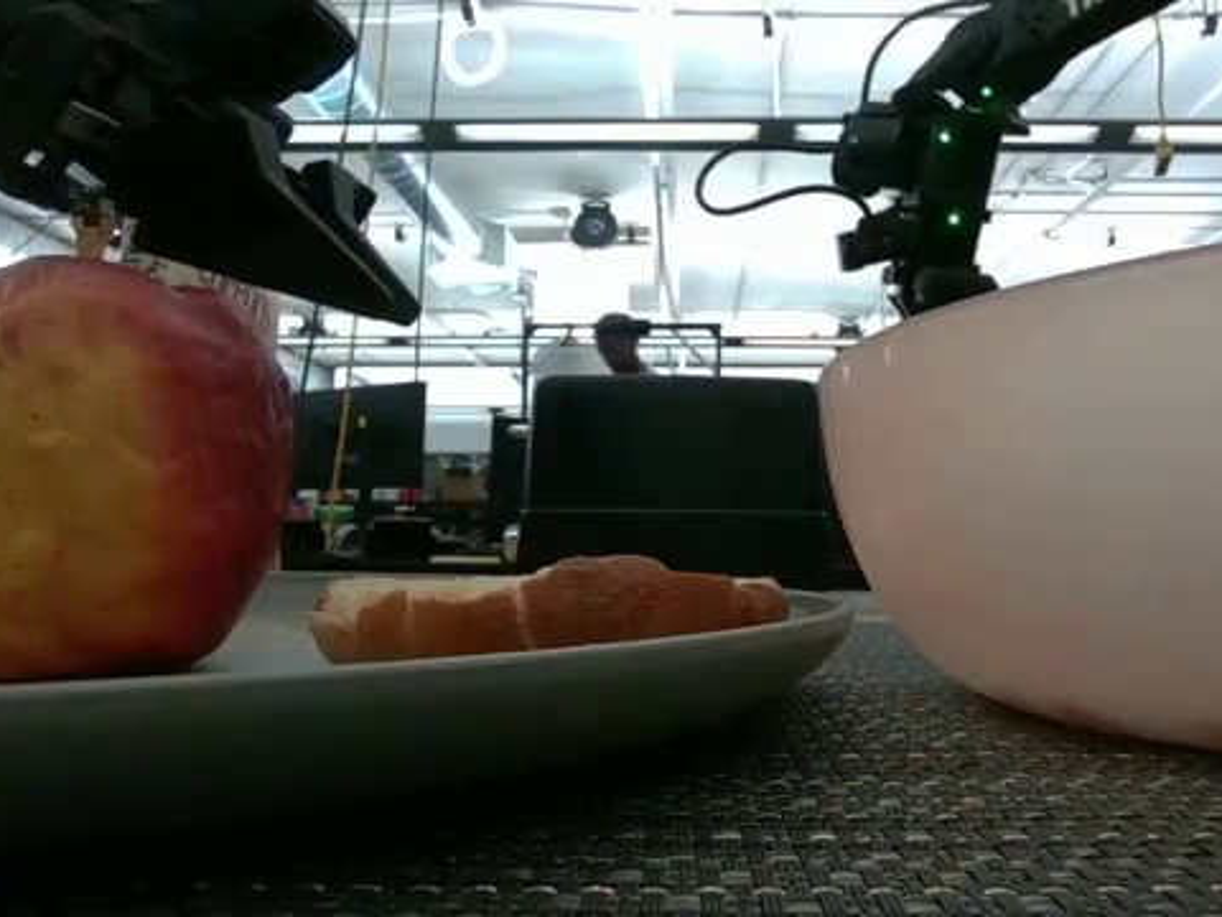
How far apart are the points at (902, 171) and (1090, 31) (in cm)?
15.9
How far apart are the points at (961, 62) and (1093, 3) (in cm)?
9.0
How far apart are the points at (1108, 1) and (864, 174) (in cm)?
20.4
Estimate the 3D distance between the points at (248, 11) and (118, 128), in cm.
7.0
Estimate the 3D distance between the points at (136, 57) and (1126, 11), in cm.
60.0
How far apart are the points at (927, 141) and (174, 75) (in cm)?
53.3
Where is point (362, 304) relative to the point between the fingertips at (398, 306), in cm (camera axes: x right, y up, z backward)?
-0.7, -0.2, 1.9
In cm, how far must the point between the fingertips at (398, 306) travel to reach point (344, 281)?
2.5
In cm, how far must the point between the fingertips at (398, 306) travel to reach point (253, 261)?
5.1
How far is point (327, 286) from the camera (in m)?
0.296
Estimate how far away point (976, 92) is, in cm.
63.4
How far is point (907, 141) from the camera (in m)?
0.667
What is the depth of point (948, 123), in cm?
62.8
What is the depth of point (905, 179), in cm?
69.2
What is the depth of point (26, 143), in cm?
22.6
